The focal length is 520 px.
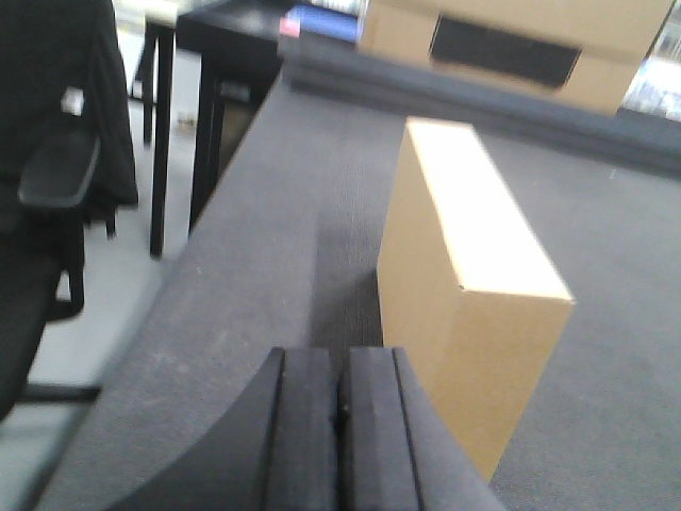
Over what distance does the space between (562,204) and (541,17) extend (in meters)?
0.32

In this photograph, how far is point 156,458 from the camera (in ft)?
0.98

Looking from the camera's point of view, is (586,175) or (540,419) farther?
(586,175)

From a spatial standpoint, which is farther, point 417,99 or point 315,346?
point 417,99

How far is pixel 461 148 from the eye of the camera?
395 mm

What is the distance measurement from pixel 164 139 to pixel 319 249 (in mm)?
1030

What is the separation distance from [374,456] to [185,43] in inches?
51.76

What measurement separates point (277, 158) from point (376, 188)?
0.13m

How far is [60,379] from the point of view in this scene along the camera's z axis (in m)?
1.20

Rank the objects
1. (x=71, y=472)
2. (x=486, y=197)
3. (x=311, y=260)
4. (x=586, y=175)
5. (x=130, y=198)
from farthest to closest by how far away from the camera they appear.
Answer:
(x=130, y=198) > (x=586, y=175) > (x=311, y=260) > (x=486, y=197) > (x=71, y=472)

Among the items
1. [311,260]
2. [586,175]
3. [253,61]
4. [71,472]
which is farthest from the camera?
[253,61]

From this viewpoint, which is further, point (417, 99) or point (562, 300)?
point (417, 99)

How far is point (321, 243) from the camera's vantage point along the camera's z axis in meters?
0.52

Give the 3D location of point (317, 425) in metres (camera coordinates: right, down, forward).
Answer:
(-0.002, 0.031, 0.087)

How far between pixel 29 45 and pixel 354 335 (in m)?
0.77

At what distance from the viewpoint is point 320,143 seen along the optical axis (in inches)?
29.09

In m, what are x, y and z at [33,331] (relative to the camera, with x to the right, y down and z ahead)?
(-0.440, 0.147, 0.799)

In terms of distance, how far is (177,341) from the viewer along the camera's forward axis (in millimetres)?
377

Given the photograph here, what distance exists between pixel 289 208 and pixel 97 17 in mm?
571

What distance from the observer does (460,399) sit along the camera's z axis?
0.28m

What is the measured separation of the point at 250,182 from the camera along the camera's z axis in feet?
1.98

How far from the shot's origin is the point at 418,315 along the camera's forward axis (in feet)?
1.04

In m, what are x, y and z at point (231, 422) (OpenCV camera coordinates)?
(-0.015, 0.030, 0.085)
